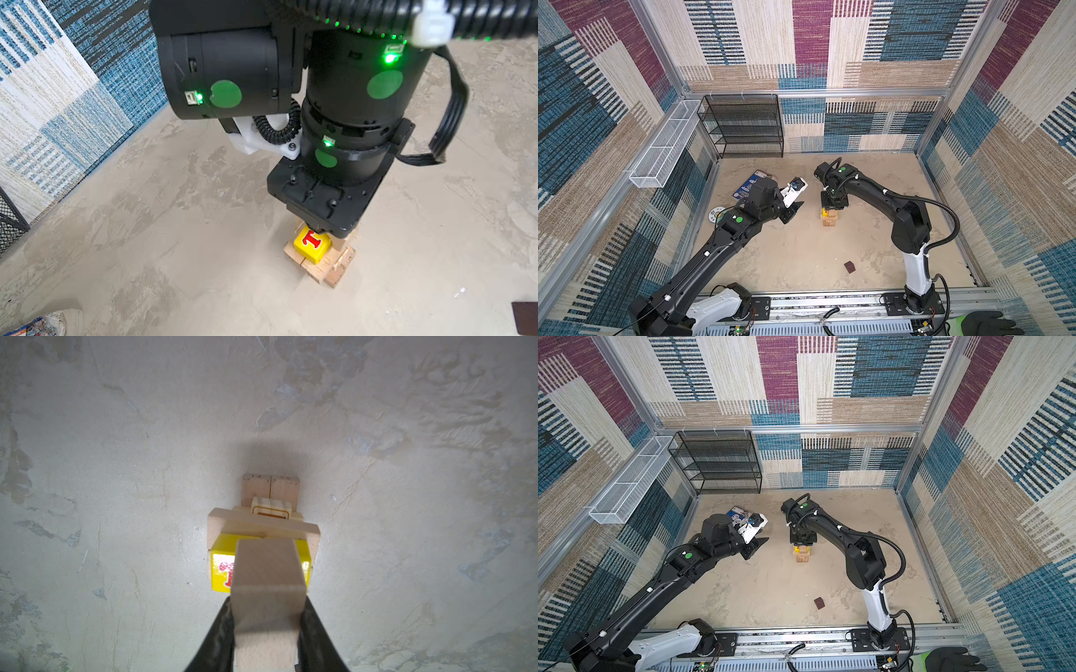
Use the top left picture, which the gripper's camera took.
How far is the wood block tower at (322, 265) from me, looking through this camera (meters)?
0.308

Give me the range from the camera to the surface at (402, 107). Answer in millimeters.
147

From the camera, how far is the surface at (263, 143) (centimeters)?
22.7

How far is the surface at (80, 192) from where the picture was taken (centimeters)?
50.0

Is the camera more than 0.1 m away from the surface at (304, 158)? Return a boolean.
True

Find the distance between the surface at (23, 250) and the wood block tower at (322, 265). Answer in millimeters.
488

